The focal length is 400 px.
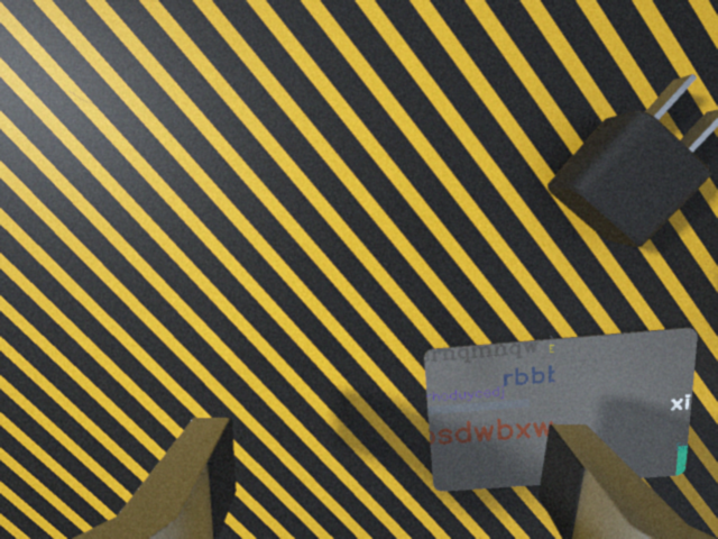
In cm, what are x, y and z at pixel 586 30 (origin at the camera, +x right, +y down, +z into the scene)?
(6.2, -6.5, 10.9)

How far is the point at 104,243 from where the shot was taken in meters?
0.126

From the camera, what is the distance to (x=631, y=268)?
124 mm

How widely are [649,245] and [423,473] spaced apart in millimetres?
104

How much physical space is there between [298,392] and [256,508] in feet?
0.163

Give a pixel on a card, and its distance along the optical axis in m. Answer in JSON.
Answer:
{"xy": [558, 384], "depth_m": 0.132}

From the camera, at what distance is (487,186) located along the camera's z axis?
119mm

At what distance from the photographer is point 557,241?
12.2 centimetres

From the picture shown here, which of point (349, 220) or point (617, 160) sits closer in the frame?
point (617, 160)

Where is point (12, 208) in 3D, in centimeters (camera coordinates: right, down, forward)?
(-10.7, -1.9, 12.4)

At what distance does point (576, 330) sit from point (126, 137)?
0.492 ft

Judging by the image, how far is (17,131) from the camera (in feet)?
0.390

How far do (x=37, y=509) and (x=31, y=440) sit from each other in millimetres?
29

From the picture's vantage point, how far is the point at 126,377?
0.136m

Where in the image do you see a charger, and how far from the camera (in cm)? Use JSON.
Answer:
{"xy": [635, 171], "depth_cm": 9.8}

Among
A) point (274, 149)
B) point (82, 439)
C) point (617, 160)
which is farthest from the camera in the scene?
point (82, 439)

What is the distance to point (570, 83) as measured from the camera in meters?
0.112

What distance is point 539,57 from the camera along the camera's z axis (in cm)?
11.1

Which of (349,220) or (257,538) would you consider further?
(257,538)
